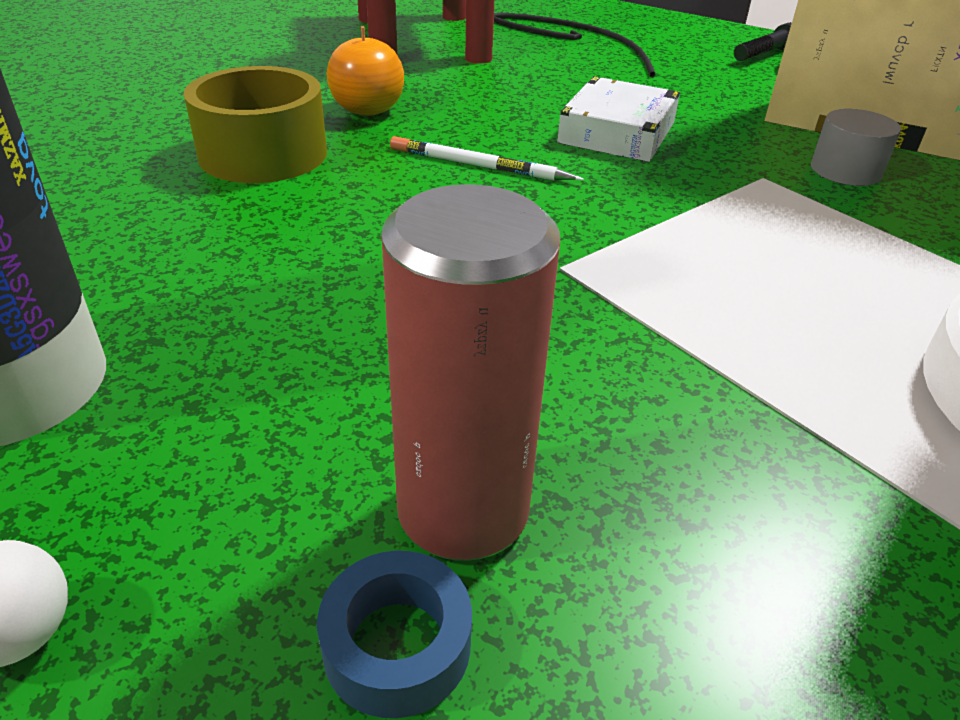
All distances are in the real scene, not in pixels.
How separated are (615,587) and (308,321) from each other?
0.700 feet

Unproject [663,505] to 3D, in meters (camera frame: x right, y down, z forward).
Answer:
(0.076, 0.060, 0.316)

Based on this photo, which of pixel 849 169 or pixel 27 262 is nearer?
pixel 27 262

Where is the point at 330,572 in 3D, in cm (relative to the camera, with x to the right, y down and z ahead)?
(-5.6, 8.0, 28.6)

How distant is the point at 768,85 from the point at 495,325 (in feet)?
1.973

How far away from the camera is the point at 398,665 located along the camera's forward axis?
23.9 cm

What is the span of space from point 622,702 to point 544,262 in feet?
0.485

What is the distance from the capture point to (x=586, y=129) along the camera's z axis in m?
0.573

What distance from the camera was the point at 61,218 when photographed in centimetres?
47.8

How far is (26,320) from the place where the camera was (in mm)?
310

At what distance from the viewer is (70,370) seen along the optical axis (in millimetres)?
338

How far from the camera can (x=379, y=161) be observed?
55.5 cm

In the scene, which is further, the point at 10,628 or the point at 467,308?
the point at 10,628

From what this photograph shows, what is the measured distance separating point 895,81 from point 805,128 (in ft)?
0.231

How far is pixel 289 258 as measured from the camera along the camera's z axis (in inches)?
17.77

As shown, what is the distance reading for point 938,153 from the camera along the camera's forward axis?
59.1 cm

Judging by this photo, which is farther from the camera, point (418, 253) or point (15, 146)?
point (15, 146)
